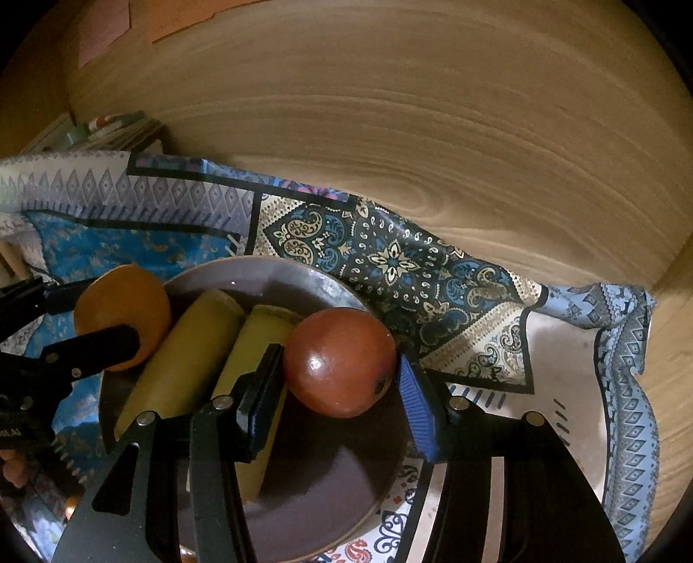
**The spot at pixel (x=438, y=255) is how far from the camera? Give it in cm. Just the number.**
17.7

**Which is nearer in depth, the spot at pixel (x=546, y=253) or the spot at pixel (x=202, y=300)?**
spot at pixel (x=202, y=300)

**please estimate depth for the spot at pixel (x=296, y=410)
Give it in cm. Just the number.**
13.4

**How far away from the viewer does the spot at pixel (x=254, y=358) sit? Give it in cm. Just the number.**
12.2

